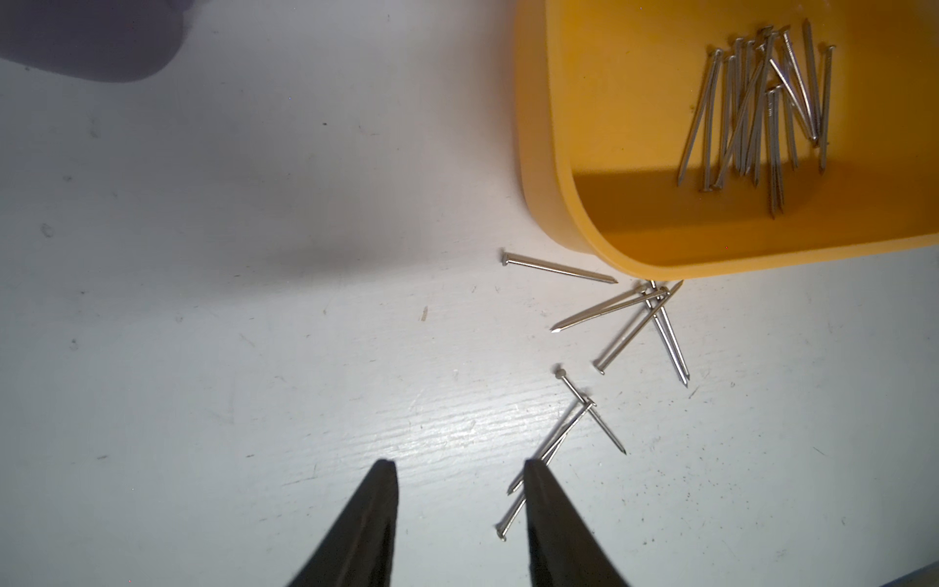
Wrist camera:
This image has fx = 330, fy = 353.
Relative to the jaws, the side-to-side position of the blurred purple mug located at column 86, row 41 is 118 millimetres left.
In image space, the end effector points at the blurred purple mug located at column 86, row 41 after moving up.
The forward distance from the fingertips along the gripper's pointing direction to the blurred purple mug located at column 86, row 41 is 62 millimetres.
